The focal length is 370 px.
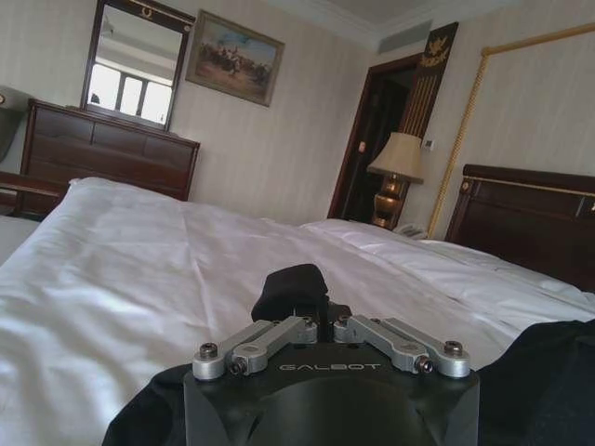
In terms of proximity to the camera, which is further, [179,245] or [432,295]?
[432,295]

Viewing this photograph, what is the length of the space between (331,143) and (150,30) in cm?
196.5

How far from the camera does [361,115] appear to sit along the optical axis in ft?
12.552

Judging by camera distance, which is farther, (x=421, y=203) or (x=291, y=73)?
(x=291, y=73)

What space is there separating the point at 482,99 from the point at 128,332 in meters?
2.659

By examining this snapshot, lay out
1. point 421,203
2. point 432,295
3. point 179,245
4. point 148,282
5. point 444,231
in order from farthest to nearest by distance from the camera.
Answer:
point 421,203, point 444,231, point 432,295, point 179,245, point 148,282

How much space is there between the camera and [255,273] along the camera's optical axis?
80.3 cm

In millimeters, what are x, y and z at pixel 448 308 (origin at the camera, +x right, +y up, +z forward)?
(399, -213, 979)

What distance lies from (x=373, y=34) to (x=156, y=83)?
224.0 centimetres

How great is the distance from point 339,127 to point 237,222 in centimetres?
289.2

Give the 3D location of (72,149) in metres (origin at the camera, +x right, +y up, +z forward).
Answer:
(-1.635, 0.574, 2.624)

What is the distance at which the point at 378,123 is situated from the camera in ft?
12.706

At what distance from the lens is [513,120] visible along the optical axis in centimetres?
221.5

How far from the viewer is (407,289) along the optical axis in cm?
102.6

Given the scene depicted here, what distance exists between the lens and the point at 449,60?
2801 millimetres

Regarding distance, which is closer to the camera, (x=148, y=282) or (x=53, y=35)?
(x=148, y=282)

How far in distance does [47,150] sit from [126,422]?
9.496ft

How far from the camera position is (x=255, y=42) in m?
3.373

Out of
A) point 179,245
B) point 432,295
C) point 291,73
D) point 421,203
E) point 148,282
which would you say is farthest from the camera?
point 291,73

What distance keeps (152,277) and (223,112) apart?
3.089m

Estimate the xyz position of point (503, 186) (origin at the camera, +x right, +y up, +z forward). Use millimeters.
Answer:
(1200, 249, 2150)

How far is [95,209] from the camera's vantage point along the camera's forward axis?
1001 millimetres

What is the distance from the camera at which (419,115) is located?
2974 mm
